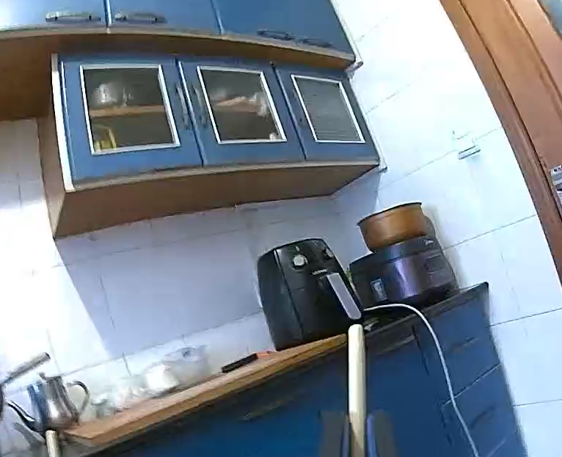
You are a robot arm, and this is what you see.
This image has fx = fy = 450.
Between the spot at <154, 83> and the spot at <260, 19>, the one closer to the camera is the spot at <154, 83>.
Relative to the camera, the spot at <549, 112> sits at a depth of 112.4 centimeters.
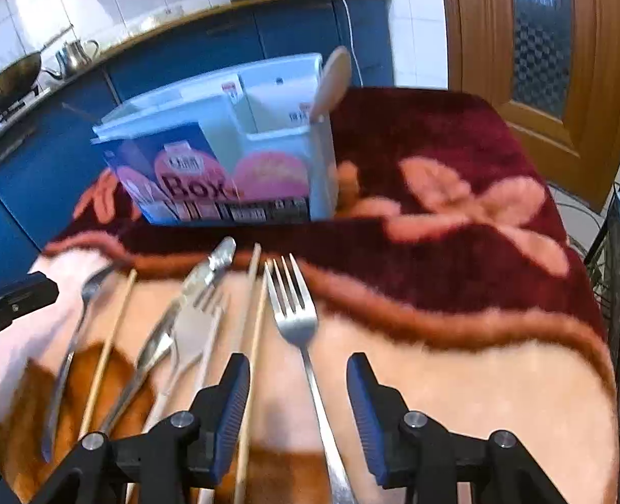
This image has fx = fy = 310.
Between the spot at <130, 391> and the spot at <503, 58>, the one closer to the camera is the spot at <130, 391>.
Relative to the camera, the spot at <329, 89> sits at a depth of 15.0 centimeters.
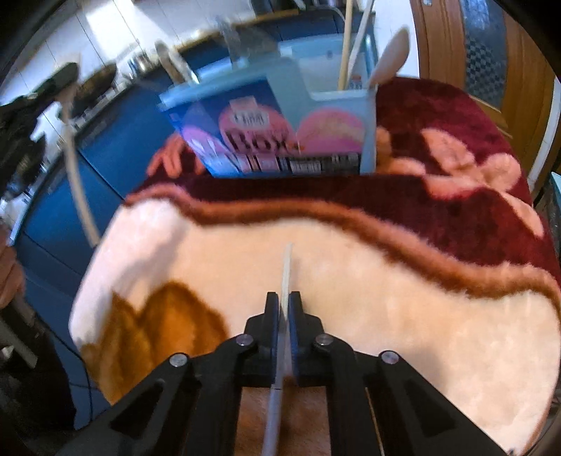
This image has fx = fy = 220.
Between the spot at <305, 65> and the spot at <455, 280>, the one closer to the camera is the spot at <455, 280>.
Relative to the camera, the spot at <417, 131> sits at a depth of 17.7 centimeters.
